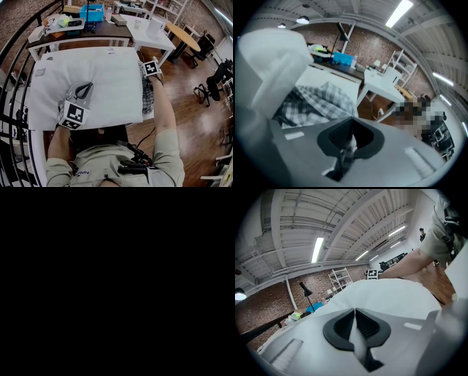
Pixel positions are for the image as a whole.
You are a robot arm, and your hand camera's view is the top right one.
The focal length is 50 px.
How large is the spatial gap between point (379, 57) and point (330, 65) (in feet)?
8.169

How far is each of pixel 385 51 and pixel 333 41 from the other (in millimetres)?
2502

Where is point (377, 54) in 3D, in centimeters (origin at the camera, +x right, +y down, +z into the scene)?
(113.3, -161.8, 208.4)

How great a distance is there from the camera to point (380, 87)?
523mm

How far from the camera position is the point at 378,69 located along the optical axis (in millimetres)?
2396

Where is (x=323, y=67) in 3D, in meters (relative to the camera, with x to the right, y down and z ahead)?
(-0.334, -0.277, 0.561)

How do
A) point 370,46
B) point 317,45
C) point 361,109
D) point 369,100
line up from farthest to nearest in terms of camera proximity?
point 370,46 → point 369,100 → point 361,109 → point 317,45

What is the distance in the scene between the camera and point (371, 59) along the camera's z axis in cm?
223.5

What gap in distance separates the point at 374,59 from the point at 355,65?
1.934m

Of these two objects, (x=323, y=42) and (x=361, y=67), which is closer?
(x=361, y=67)

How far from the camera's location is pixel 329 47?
821 millimetres

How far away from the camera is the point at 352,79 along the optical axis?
0.589 metres

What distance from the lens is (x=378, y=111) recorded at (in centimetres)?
139.5

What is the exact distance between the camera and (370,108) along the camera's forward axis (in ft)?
4.607

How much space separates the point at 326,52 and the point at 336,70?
0.288 metres

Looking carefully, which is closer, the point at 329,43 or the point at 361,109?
the point at 361,109

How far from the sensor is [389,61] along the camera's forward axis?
2.086 meters

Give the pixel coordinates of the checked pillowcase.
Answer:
[321,103]
